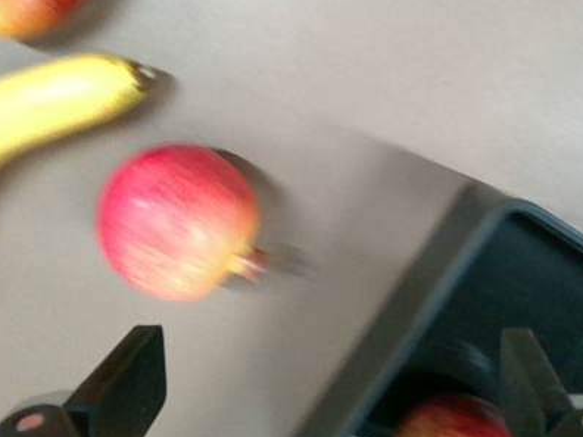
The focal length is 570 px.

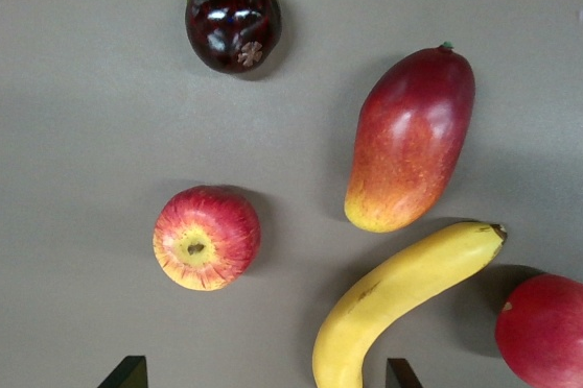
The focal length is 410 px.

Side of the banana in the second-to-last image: left.
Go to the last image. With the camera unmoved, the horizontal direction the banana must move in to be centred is left.
